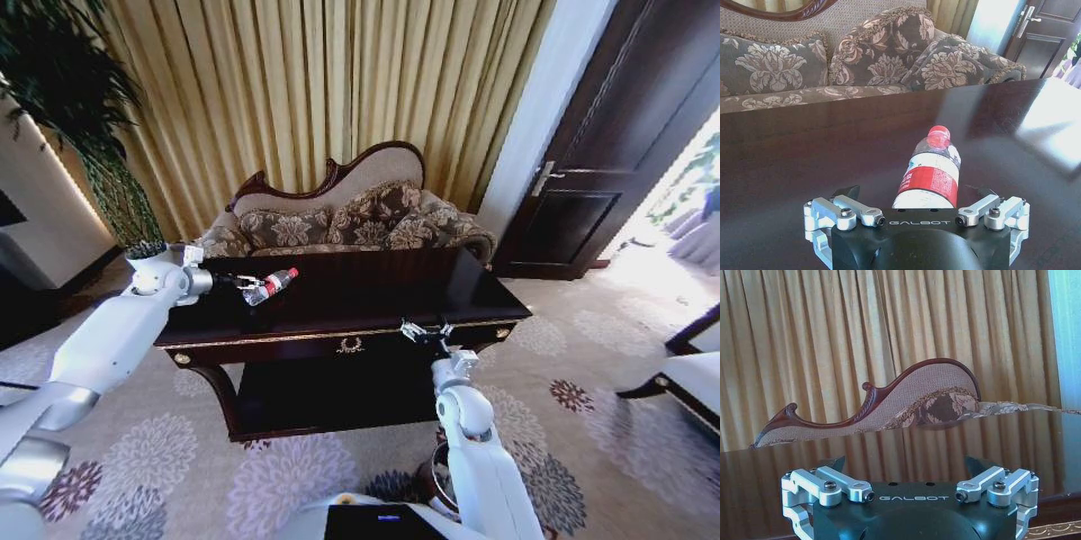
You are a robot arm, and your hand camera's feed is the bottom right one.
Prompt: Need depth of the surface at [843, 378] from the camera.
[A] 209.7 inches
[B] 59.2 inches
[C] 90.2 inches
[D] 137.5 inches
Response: C

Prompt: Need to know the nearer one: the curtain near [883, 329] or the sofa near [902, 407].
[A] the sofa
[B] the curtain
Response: A

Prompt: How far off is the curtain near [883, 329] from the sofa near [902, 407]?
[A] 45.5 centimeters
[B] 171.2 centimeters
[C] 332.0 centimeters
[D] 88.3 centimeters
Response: D

